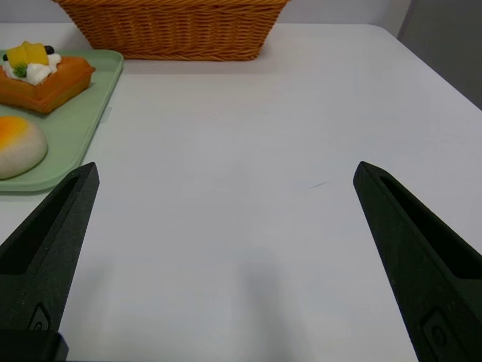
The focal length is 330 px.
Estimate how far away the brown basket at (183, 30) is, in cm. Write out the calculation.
True span: about 23.4 cm
Edge pixels: (80, 30), (270, 30)
Span in the image = 270 - 80 = 190 px
Depth = focal length * true span / span in the image = 330 * 23.4 / 190 = 40.6 cm
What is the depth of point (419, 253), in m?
0.080
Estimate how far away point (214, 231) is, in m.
0.232
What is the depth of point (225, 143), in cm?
30.6
